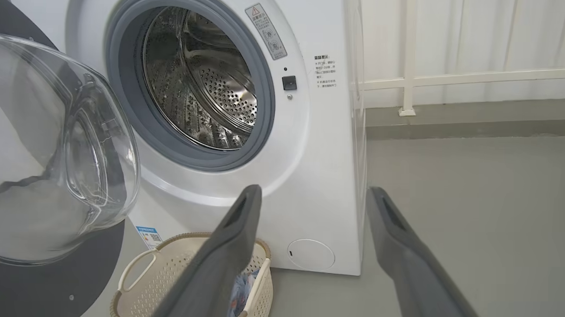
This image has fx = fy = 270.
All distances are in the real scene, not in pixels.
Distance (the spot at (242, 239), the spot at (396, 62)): 117.4cm
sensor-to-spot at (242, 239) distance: 7.9cm
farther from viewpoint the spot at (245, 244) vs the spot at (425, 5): the spot at (425, 5)
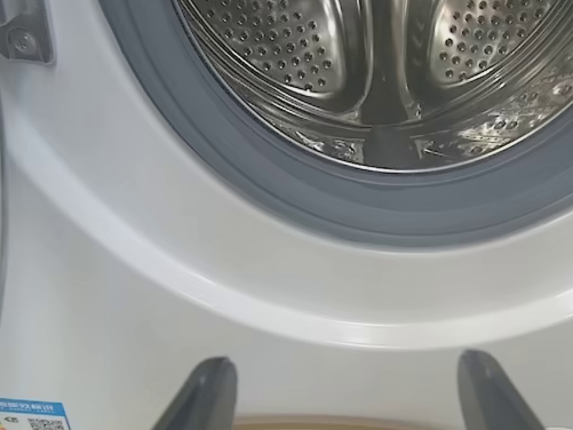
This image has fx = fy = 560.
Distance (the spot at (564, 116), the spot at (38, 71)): 29.4cm
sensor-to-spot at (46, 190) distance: 32.0cm
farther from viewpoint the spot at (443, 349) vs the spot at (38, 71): the spot at (443, 349)
